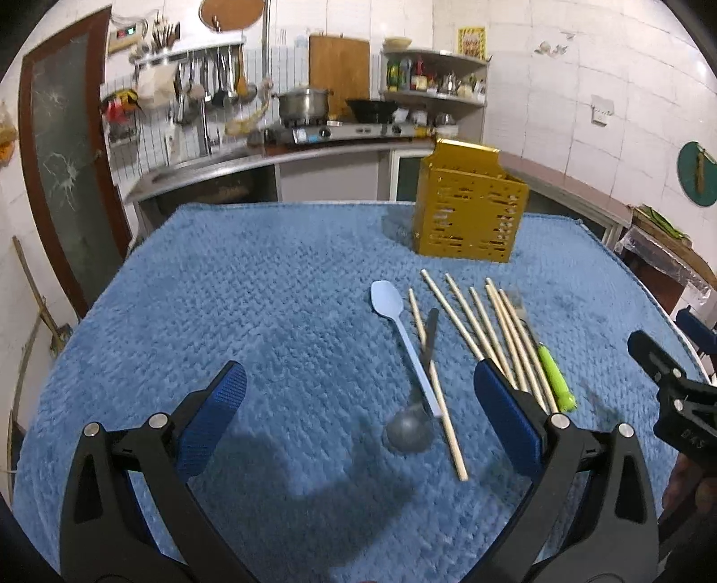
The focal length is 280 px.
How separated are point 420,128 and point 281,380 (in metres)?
1.682

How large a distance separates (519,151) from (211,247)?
1864 mm

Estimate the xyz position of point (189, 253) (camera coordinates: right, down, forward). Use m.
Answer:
(-0.270, -0.053, 0.384)

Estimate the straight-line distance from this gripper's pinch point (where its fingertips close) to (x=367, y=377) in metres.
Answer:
0.111

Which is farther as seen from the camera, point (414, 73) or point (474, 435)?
point (414, 73)

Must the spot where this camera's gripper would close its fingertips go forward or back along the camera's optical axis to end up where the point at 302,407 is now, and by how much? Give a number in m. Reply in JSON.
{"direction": "forward", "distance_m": 0.075}

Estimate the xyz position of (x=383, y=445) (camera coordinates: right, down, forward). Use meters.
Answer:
(0.019, 0.119, 0.182)

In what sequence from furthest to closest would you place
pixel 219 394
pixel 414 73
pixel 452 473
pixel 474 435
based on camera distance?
pixel 414 73
pixel 474 435
pixel 452 473
pixel 219 394

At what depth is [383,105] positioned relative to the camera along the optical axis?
1.264 m

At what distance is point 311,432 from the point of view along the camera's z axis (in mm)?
189

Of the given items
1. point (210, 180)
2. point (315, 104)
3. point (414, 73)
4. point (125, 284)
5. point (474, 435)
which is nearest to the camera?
point (474, 435)

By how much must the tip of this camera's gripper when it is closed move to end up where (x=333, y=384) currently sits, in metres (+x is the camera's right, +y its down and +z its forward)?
(-0.021, 0.049, 0.096)

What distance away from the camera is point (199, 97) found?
912 mm

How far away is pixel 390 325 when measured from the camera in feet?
0.922

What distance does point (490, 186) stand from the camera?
0.326m

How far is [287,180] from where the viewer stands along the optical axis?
1090 millimetres

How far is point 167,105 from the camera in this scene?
93.6 cm

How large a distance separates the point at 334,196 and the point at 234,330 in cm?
111.9

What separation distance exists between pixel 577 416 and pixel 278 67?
1808 mm

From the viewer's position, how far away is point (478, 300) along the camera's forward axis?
0.313 m

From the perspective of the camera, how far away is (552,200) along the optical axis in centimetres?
96.1

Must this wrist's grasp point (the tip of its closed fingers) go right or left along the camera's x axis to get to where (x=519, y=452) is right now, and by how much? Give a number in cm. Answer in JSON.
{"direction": "right", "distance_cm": 4.9}

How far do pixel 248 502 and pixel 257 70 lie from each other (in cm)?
171.2

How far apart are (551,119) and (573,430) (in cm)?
189.1

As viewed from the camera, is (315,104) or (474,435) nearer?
(474,435)

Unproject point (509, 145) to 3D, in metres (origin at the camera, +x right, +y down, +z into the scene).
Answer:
(1.020, -0.950, 1.490)

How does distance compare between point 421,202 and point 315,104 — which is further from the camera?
point 315,104
